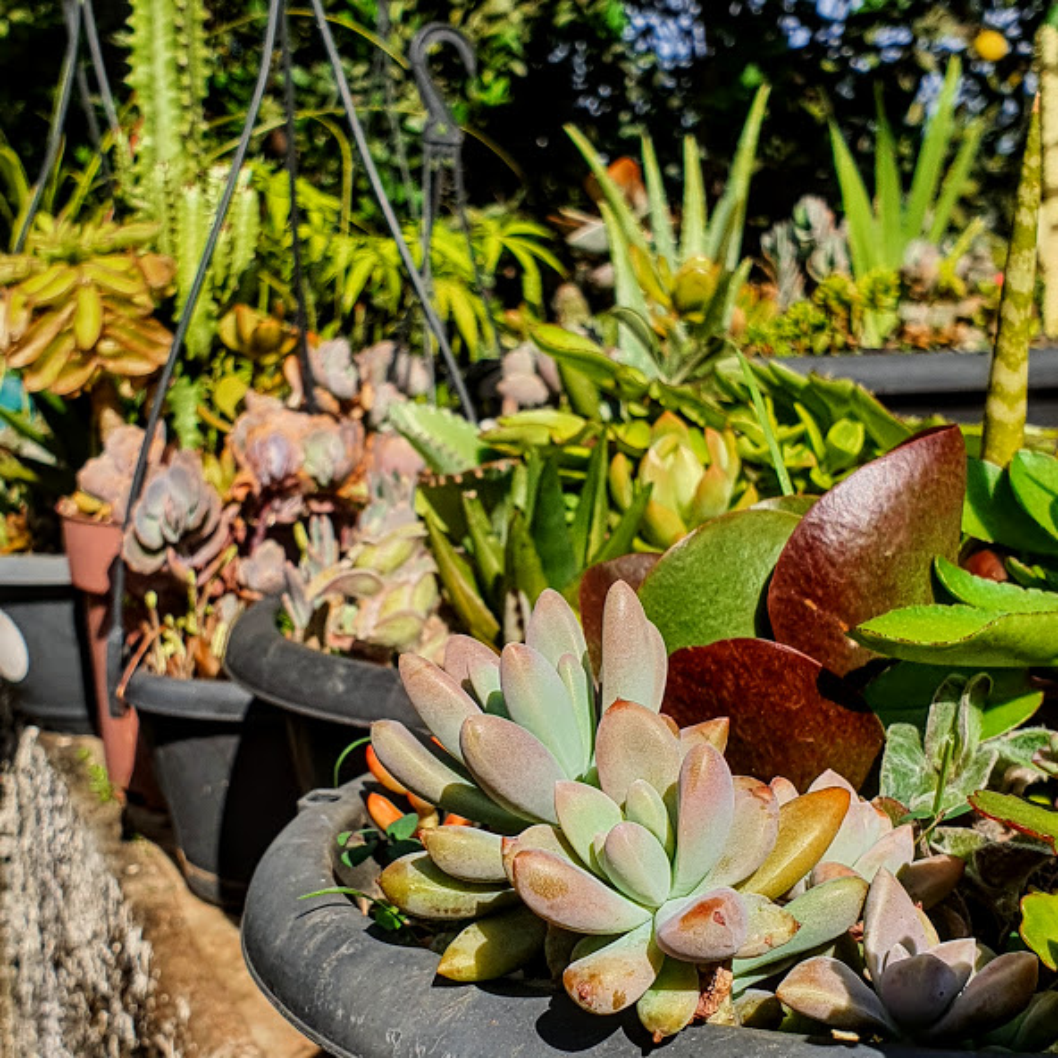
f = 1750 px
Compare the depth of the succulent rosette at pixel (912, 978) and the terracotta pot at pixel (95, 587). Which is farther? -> The terracotta pot.
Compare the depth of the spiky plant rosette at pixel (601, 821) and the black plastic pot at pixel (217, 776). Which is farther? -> The black plastic pot.
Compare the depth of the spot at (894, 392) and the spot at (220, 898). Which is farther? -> The spot at (894, 392).
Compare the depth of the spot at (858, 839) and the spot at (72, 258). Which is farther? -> The spot at (72, 258).
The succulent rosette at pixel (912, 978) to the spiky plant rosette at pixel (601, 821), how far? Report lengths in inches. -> Roughly 3.4 in.
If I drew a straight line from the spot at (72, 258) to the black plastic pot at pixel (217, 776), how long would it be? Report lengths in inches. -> Roughly 11.7 in.
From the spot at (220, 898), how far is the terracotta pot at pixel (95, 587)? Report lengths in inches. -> Roughly 7.3 in.
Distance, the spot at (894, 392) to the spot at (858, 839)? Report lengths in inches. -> Roughly 25.8 in.
